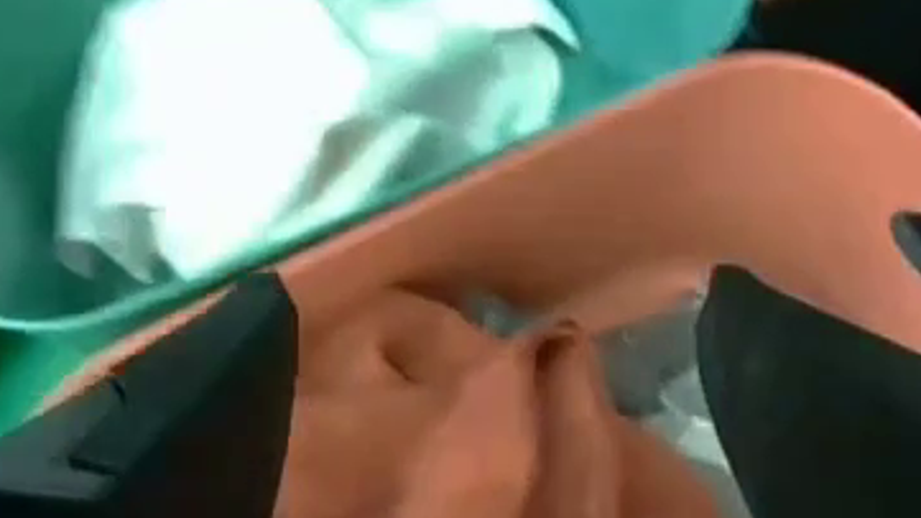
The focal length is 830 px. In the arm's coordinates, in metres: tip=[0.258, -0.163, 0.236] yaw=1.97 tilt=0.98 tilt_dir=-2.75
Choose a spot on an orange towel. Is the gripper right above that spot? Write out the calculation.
Orange towel: pixel (463, 442)
Where the gripper would land: (461, 505)
Gap right in the image ~ 0.000 m
Gap up in the image ~ 0.014 m
Image right, in the arm's axes = (cos(yaw), sin(yaw)) = (cos(1.97), sin(1.97)) = (-0.389, 0.921)
Image up, in the arm's axes = (-sin(yaw), cos(yaw)) = (-0.921, -0.389)
Move = gap right * image right + gap up * image up = 0.000 * (-0.389, 0.921) + 0.014 * (-0.921, -0.389) = (-0.013, -0.005) m
Target = tip + move = (0.258, -0.163) + (-0.013, -0.005) = (0.245, -0.168) m
Length of the move = sqrt((-0.013)**2 + (-0.005)**2) = 0.014 m
Lined up (within 0.02 m)? 0.014 < 0.02, so yes
